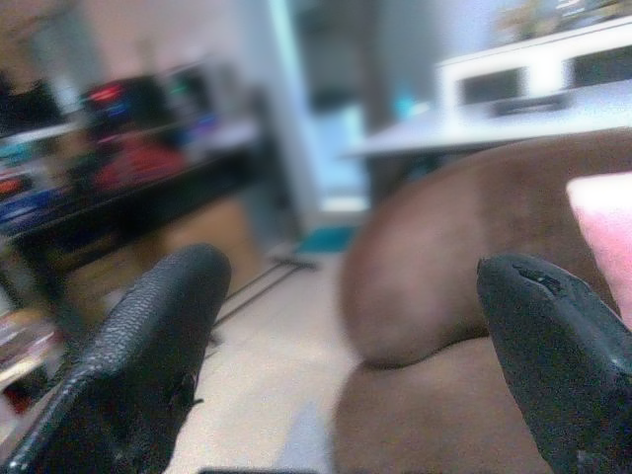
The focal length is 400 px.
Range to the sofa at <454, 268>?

79.5 centimetres

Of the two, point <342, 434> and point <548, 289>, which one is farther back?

point <342, 434>

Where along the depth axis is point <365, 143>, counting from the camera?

123.9 centimetres

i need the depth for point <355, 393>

76.6 centimetres

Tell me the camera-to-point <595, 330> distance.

6.4 centimetres

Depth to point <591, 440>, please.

6.3 centimetres

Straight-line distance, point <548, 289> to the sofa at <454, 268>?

75.7 centimetres

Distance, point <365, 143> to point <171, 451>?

122.2 centimetres

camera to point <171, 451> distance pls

7.3 centimetres

